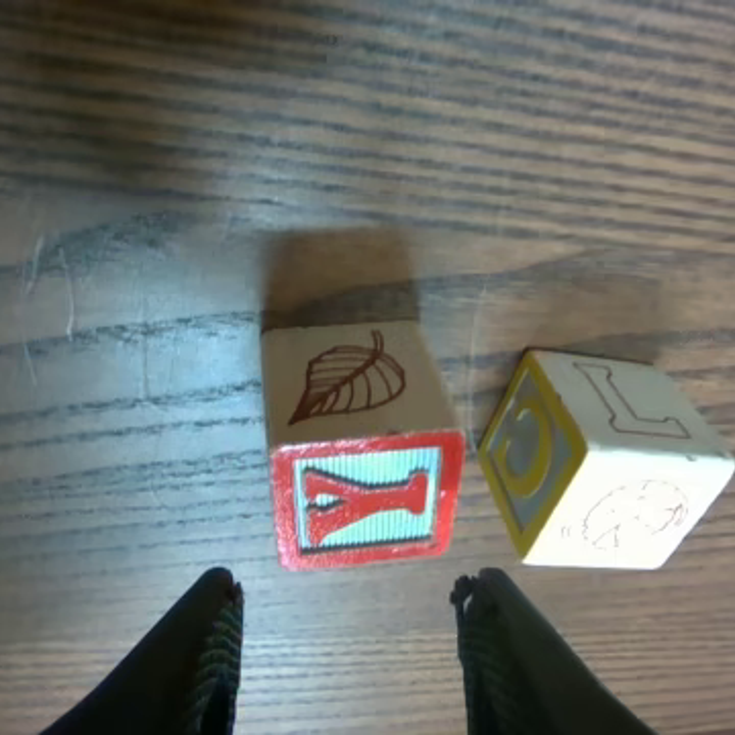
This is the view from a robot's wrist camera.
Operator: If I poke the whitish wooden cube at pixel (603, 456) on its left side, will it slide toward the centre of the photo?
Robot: No
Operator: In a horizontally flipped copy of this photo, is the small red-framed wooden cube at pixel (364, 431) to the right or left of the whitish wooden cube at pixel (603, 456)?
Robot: Right
